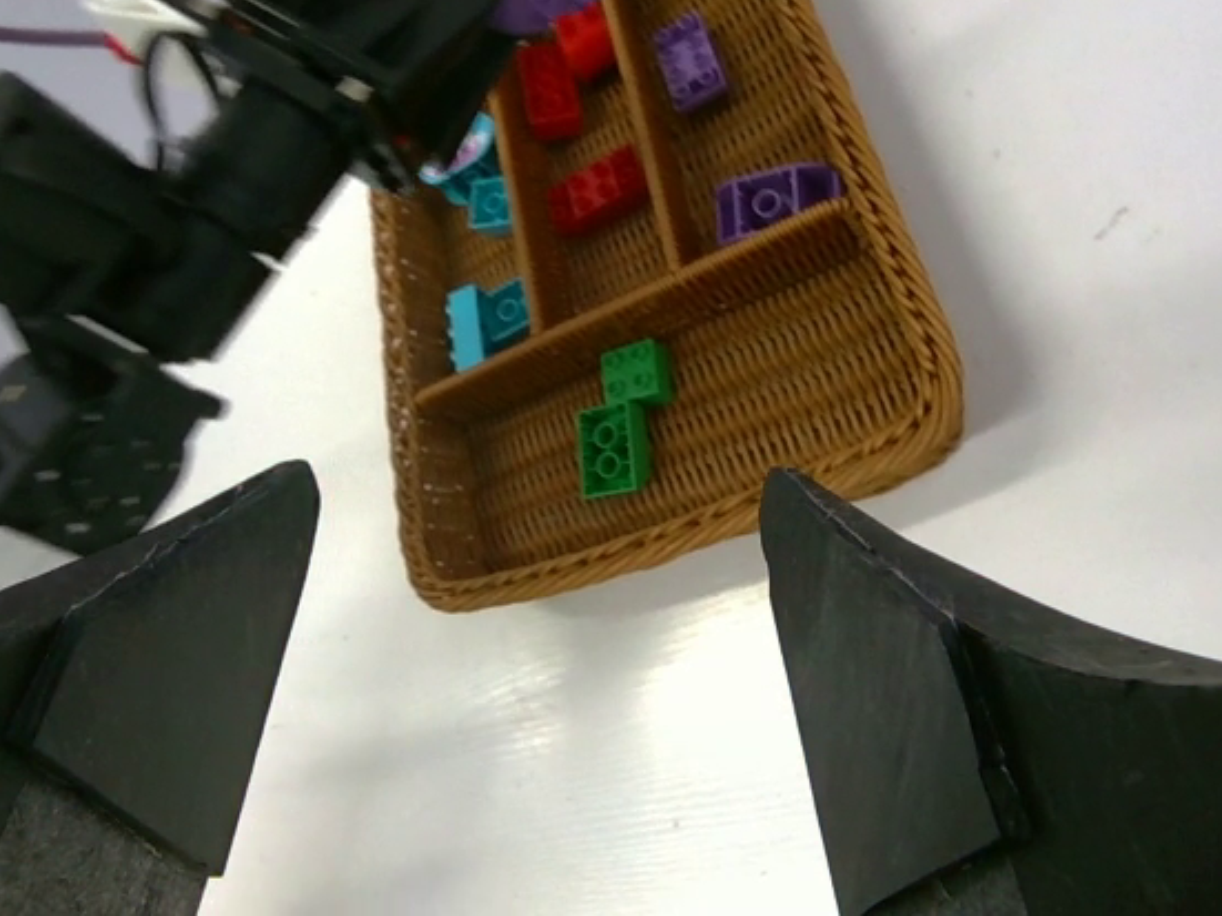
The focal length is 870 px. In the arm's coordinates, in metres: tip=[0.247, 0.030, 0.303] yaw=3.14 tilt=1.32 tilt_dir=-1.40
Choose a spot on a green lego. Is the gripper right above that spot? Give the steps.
Green lego: at (615, 444)
Going straight down, the gripper lands at: (932, 639)
Gap right in the image ≈ -0.136 m
Gap up in the image ≈ 0.103 m
Image right, in the arm's axes = (cos(yaw), sin(yaw)) = (cos(3.14), sin(3.14)) = (-1.000, 0.002)
Image up, in the arm's axes = (-sin(yaw), cos(yaw)) = (-0.002, -1.000)
Move = gap right * image right + gap up * image up = -0.136 * (-1.000, 0.002) + 0.103 * (-0.002, -1.000) = (0.136, -0.103) m
New position = tip + move = (0.247, 0.030) + (0.136, -0.103) = (0.383, -0.073) m
Distance to move = sqrt(0.136^2 + (-0.103)^2) = 0.171 m
Lined up (within 0.02 m)? 0.171 >= 0.02, so no
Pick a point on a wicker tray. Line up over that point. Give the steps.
Wicker tray: at (806, 333)
Going straight down, the gripper lands at: (932, 639)
Gap right in the image ≈ -0.036 m
Gap up in the image ≈ 0.151 m
Image right, in the arm's axes = (cos(yaw), sin(yaw)) = (cos(3.14), sin(3.14)) = (-1.000, 0.002)
Image up, in the arm's axes = (-sin(yaw), cos(yaw)) = (-0.002, -1.000)
Move = gap right * image right + gap up * image up = -0.036 * (-1.000, 0.002) + 0.151 * (-0.002, -1.000) = (0.036, -0.151) m
New position = tip + move = (0.247, 0.030) + (0.036, -0.151) = (0.283, -0.121) m
Distance to move = sqrt(0.036^2 + (-0.151)^2) = 0.155 m
Lined up before the move (within 0.02 m)? 0.155 >= 0.02, so no
